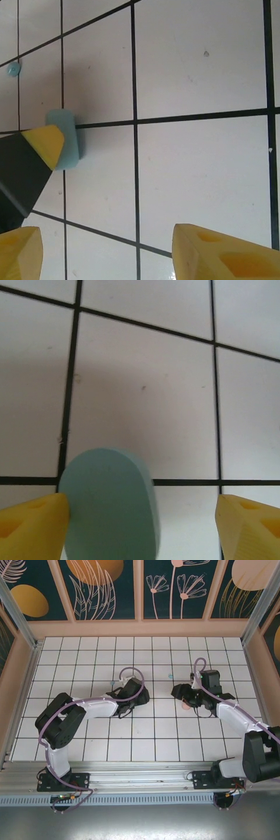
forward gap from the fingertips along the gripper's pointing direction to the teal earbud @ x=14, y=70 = 301 mm
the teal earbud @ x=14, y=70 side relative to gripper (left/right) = left
